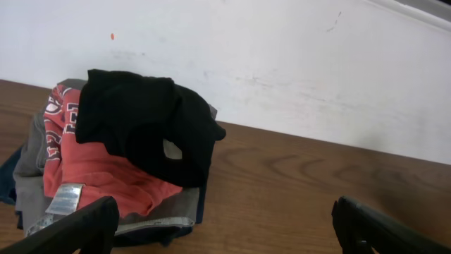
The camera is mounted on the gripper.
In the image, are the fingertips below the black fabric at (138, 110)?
yes
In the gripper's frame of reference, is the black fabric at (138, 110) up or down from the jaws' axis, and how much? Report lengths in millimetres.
28 millimetres down
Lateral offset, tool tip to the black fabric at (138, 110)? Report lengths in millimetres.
104 millimetres to the left
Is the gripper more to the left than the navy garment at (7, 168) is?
no
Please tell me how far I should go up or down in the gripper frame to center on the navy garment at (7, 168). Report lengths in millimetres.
135 millimetres down
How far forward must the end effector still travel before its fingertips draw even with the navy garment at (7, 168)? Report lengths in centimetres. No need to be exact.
21 centimetres
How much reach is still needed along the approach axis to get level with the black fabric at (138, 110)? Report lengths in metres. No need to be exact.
0.18 metres
